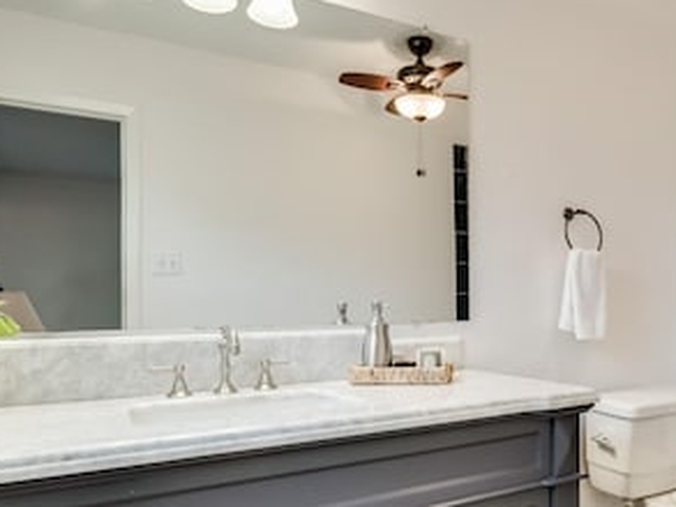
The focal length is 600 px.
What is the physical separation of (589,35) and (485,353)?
4.27 feet

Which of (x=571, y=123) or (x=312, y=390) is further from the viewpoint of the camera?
(x=571, y=123)

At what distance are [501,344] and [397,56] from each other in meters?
1.01

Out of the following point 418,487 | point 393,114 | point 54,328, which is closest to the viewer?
point 418,487

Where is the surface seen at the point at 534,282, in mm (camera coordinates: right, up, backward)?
(723, -104, -2090)

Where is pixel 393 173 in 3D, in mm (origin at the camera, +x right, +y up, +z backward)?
(201, 251, -1974)

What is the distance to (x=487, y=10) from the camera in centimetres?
209

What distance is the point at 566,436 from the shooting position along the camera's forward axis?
4.51 feet

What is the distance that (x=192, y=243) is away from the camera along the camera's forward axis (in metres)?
1.74

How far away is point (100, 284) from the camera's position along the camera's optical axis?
5.43ft

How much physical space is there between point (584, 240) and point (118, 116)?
1562 mm

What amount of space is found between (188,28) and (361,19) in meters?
0.50

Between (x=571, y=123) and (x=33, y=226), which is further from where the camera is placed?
(x=571, y=123)

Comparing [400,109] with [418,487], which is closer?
[418,487]

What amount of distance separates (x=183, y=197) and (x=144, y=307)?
11.9 inches

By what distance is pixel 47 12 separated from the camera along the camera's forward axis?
5.50ft

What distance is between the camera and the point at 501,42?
2.10 meters

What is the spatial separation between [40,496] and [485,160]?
5.13 feet

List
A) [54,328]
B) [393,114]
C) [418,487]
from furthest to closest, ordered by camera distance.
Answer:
[393,114] > [54,328] > [418,487]

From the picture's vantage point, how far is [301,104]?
1.89m

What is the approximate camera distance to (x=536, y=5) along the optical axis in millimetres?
2165

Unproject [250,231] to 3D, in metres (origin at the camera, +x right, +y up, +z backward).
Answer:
(-0.21, 0.05, -1.79)

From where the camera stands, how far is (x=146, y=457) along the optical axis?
3.39 feet
